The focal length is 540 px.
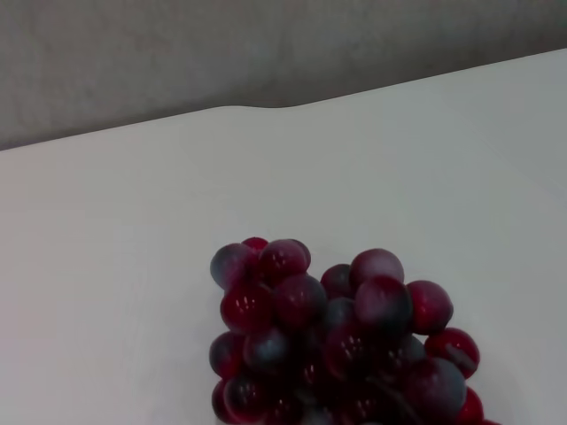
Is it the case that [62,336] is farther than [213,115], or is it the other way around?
[213,115]

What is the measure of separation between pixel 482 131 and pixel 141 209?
227 millimetres

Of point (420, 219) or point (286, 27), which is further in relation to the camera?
point (286, 27)

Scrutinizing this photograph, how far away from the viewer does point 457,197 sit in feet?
1.024

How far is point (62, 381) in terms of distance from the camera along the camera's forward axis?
0.795 ft

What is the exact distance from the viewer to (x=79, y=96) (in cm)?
39.7

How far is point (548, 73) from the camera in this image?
410 mm

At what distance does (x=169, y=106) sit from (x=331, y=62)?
131 millimetres

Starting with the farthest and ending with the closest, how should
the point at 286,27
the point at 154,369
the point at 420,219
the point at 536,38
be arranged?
the point at 536,38 → the point at 286,27 → the point at 420,219 → the point at 154,369

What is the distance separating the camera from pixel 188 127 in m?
0.398

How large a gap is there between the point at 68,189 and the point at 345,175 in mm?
179

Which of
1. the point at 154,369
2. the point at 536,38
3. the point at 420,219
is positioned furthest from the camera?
the point at 536,38

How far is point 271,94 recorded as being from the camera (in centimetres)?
43.1

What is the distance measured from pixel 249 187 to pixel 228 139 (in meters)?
0.060

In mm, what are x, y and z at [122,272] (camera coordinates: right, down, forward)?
(-83, 31, 290)

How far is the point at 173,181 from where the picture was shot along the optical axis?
35.0 cm

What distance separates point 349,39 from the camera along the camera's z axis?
41.7 cm

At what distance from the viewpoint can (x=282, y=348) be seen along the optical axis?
184 millimetres

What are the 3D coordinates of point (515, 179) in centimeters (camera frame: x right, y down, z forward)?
(13.9, -2.1, 31.9)

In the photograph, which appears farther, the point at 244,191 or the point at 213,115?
the point at 213,115

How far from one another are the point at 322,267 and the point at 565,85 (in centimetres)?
25.0

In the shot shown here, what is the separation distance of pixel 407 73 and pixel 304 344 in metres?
0.323

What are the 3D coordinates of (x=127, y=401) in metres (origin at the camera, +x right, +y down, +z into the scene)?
(-0.064, 0.080, 0.231)
